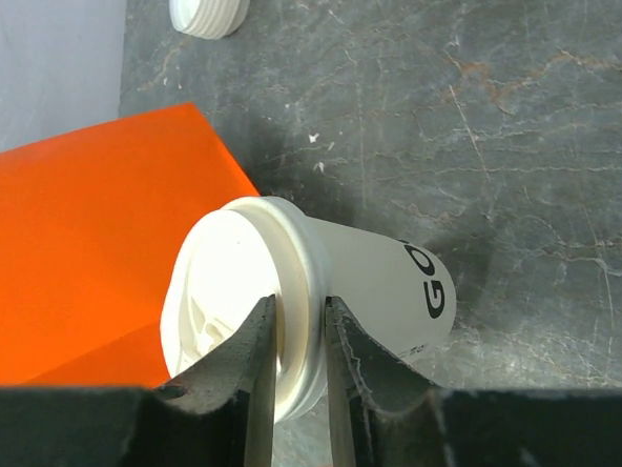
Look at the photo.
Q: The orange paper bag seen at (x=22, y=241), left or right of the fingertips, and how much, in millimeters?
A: 171 mm left
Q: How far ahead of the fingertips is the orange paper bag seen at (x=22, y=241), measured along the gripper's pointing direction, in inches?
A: 3.8 in
